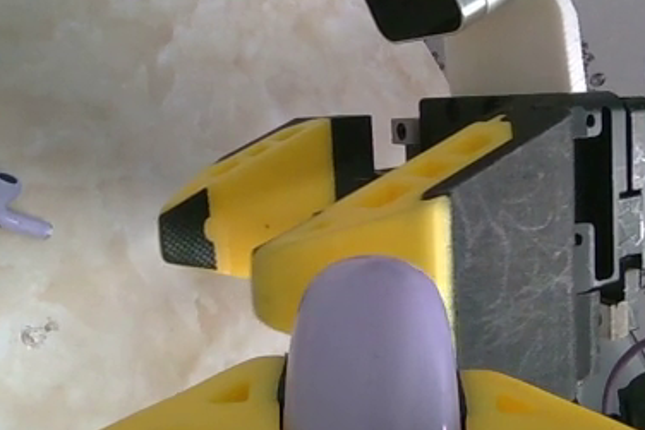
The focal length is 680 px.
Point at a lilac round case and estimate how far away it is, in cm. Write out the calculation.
Location: (366, 401)
Endpoints: (283, 409), (460, 409)
Apparent span = 460 - 283 = 177 px
Physical span ~ 1.9 cm
Depth = focal length * physical span / apparent span = 680 * 1.9 / 177 = 7.3 cm
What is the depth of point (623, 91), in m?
0.642
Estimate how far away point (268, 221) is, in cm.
20.1
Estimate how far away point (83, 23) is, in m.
0.299
